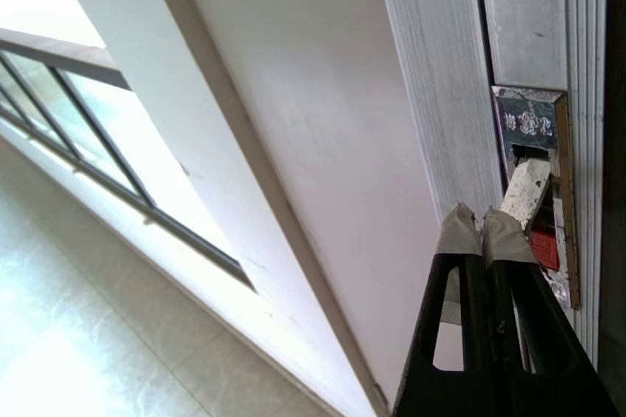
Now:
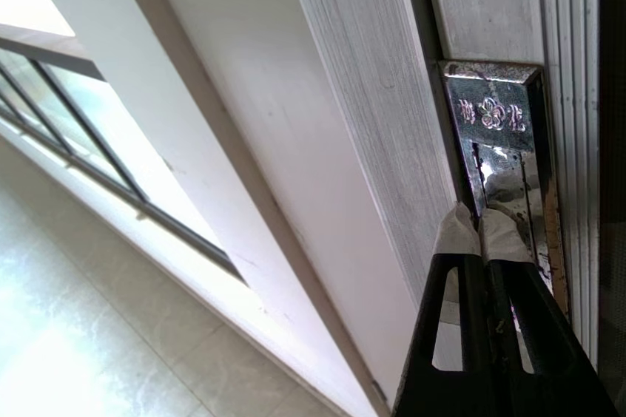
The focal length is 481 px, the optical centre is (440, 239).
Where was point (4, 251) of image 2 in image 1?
[6, 253]
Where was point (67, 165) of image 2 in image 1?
[75, 170]
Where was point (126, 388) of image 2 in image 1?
[126, 391]
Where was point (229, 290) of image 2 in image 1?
[232, 296]
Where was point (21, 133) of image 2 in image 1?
[29, 138]
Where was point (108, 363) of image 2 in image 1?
[109, 366]
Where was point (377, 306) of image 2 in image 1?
[385, 308]
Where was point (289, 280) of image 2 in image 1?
[299, 283]
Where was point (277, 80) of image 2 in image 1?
[304, 93]
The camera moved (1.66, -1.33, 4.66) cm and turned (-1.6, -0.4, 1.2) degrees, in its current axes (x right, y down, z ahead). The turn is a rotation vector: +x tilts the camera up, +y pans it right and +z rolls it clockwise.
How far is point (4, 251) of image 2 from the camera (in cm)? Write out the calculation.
In image 1: (6, 253)
Lens distortion: too large to triangulate
Depth ≈ 319.3 cm
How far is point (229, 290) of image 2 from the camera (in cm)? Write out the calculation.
In image 1: (232, 296)
Lens distortion: small
Corrected for the turn = (232, 296) rotated by (1.6, 0.4, -1.2) degrees = (238, 287)
Shift in x = 238 - 229 = 9 px, too small to triangulate
Depth ≈ 165.1 cm
